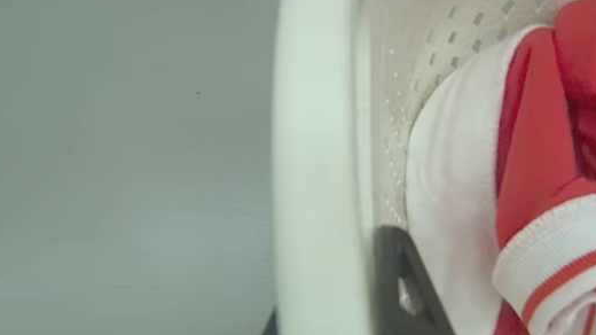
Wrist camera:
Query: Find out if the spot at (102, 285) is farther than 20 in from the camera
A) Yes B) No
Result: B) No
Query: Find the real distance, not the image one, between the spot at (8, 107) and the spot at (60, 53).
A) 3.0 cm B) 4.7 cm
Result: B) 4.7 cm
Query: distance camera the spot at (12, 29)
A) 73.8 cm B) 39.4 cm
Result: B) 39.4 cm
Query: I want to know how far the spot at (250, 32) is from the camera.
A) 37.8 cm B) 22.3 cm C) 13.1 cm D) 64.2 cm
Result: A) 37.8 cm
